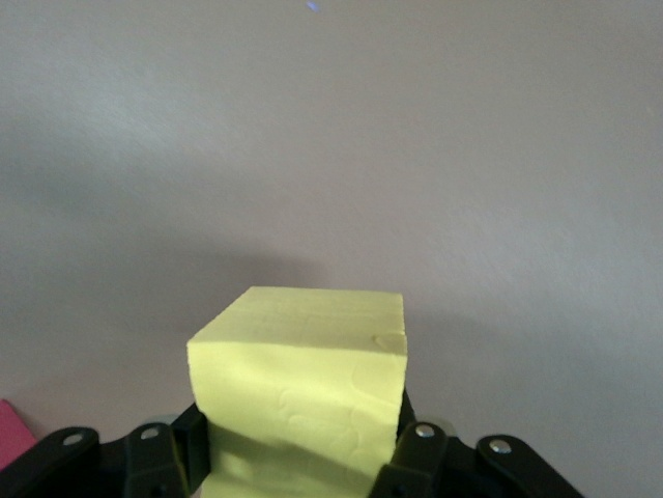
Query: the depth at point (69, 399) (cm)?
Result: Maybe 26.6 centimeters.
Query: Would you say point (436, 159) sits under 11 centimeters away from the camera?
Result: No
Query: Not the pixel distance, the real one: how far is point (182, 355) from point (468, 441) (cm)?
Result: My estimate is 19.8 centimeters.
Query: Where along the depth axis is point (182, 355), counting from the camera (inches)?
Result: 10.3 inches, roughly.
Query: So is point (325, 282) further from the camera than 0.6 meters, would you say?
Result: No
